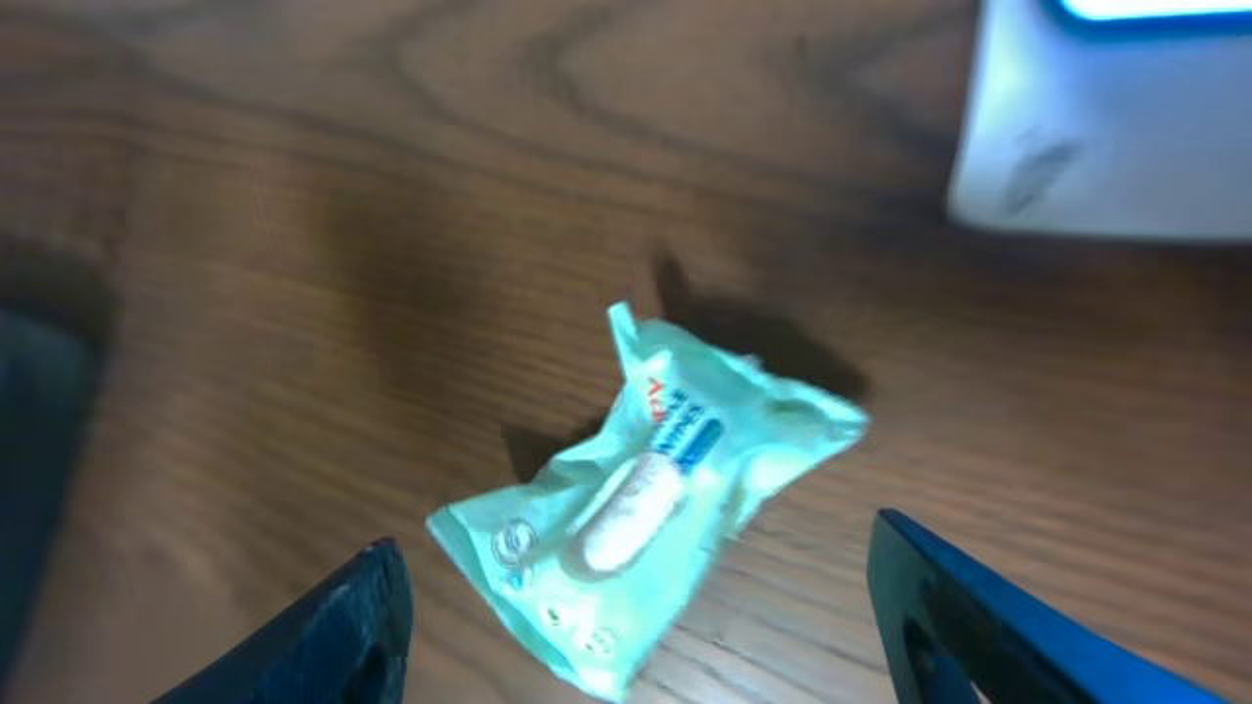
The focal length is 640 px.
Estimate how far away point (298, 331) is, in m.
0.280
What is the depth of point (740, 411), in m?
0.179
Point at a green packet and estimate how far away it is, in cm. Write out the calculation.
Position in the image: (583, 548)
Edge pixels: (506, 624), (748, 358)
Size in the image = sqrt((748 - 506)^2 + (624 - 358)^2) = 360 px
Real size: about 11.0 cm
Depth = focal length * real size / size in the image = 640 * 11.0 / 360 = 19.6 cm
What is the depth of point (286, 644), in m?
0.065
